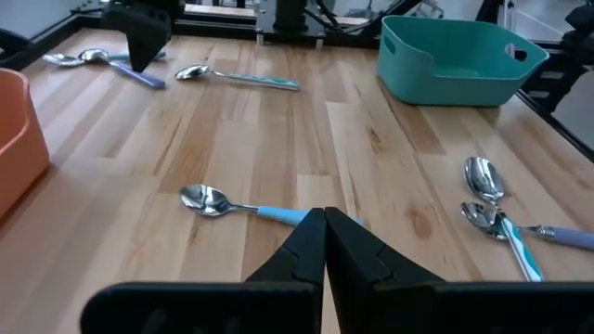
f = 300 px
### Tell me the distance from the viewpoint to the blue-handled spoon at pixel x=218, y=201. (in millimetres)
From the viewpoint of this photo, the blue-handled spoon at pixel x=218, y=201 is 257 millimetres away.

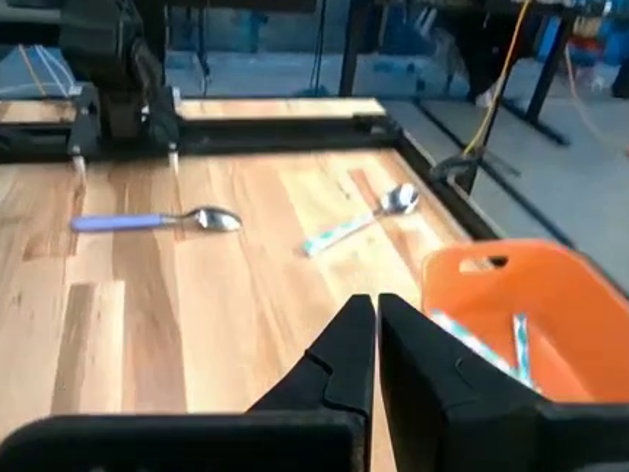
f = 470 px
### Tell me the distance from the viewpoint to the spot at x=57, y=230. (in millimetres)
From the viewpoint of this photo, the spot at x=57, y=230 is 472 millimetres away.

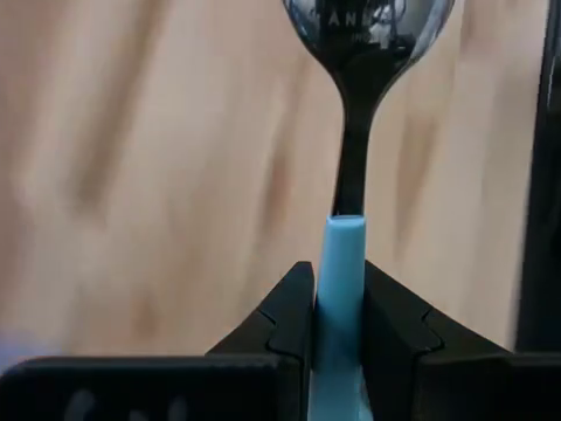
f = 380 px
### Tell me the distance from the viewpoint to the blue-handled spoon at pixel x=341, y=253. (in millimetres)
From the viewpoint of this photo, the blue-handled spoon at pixel x=341, y=253 is 84 millimetres away.

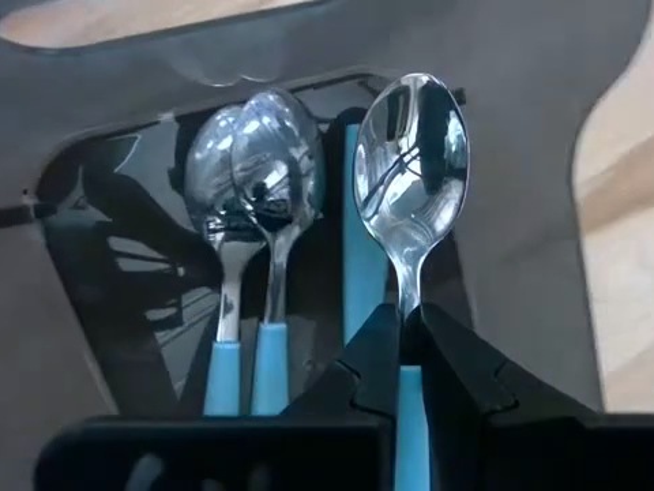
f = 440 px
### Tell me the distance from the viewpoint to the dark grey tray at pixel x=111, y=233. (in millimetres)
From the viewpoint of this photo, the dark grey tray at pixel x=111, y=233 is 138 millimetres away.

